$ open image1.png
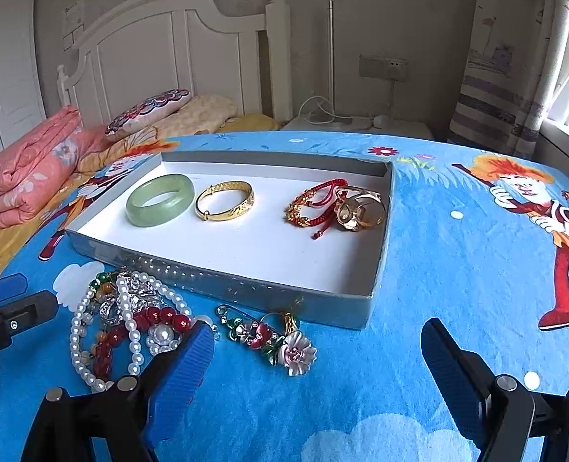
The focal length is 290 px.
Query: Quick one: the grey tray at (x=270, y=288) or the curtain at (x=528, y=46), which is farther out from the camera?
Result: The curtain
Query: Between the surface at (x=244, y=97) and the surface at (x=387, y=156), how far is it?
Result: 927 mm
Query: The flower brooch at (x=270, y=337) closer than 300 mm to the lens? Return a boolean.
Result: True
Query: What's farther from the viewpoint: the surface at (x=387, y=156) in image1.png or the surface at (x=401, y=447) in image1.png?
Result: The surface at (x=387, y=156) in image1.png
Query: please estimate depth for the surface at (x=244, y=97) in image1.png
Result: 1098 mm
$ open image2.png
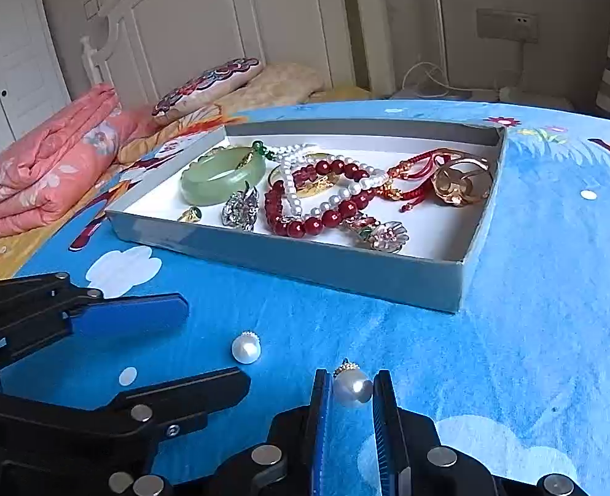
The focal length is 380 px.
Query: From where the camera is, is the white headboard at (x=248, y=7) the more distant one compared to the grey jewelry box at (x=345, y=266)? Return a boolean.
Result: True
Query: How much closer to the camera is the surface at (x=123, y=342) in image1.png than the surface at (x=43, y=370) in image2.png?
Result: 43 mm
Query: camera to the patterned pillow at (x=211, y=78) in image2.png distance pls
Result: 1002 mm
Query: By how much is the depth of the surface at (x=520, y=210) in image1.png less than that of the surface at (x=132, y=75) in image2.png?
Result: 1291 mm
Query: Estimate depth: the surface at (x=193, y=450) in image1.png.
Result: 110 mm
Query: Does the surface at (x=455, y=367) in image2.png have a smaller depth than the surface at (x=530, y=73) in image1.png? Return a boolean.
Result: True
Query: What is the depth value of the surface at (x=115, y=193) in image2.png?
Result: 425 mm
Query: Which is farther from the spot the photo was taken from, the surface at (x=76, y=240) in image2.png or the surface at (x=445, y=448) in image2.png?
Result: The surface at (x=76, y=240) in image2.png
